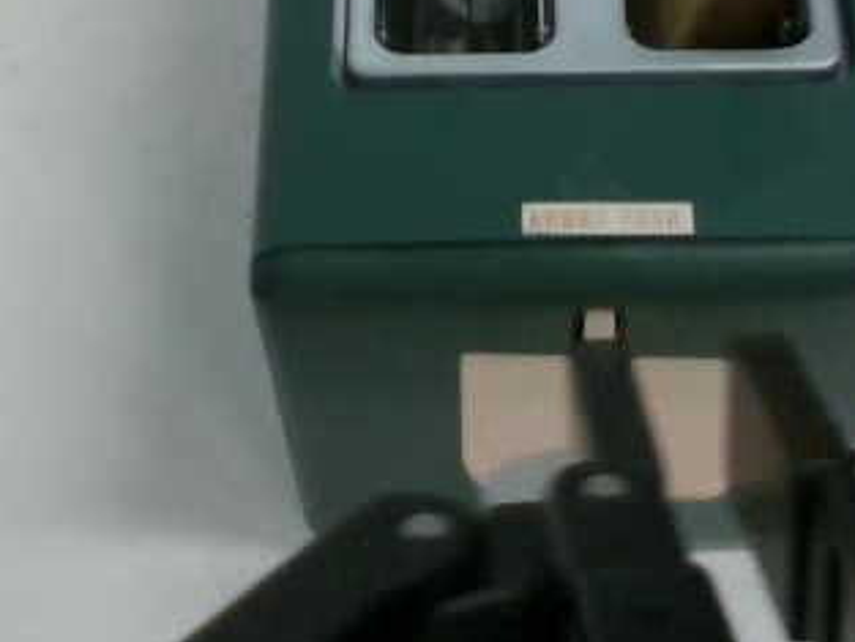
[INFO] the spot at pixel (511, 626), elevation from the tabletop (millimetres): 269
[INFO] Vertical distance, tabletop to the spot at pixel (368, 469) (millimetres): 64
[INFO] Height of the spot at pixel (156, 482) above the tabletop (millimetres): 0
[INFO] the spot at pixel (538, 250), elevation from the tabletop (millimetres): 156
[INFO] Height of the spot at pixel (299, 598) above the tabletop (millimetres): 277
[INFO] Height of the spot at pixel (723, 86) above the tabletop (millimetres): 157
